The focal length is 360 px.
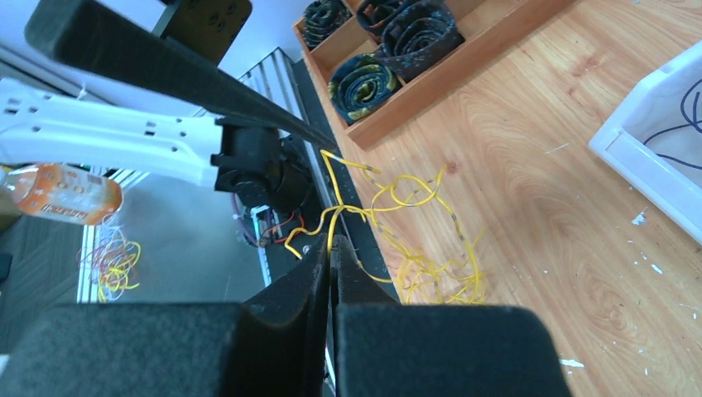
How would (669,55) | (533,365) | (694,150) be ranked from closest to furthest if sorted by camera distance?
(533,365)
(694,150)
(669,55)

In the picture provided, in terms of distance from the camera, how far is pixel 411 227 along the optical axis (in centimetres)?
40.3

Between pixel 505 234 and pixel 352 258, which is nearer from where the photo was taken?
pixel 352 258

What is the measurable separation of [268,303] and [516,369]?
57mm

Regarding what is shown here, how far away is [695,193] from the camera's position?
0.828 ft

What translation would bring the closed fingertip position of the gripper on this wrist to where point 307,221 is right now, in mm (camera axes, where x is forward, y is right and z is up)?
(324, -47, -13)

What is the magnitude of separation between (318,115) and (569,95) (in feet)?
1.11

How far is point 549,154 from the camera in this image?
35.4 cm

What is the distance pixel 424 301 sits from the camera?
0.37 m

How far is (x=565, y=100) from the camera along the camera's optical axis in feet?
1.19

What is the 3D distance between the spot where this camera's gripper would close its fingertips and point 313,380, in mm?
80

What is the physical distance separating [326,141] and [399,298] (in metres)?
0.26

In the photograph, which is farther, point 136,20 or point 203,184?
point 136,20

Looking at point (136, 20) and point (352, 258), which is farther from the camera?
point (136, 20)

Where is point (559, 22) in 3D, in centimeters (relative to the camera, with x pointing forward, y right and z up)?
(39.6, 23.8, 19.5)

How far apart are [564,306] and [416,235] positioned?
6.00 inches

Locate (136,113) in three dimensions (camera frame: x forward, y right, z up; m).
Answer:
(0.348, -0.208, 0.082)

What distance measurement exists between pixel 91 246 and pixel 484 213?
770mm

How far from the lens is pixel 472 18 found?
453 millimetres

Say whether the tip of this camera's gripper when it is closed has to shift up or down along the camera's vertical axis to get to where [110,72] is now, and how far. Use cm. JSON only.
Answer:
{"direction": "up", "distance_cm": 5.9}

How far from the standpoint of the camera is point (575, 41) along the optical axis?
1.244 ft

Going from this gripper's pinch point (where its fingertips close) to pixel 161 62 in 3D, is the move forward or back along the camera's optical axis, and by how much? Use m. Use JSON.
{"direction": "back", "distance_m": 0.024}

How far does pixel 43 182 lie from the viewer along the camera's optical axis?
0.61m

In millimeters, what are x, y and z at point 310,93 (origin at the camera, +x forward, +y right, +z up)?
(585, -60, 169)

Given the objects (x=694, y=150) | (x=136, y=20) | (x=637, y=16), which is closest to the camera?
(x=694, y=150)

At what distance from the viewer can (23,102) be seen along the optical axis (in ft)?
1.01

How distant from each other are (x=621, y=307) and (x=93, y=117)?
49.0cm
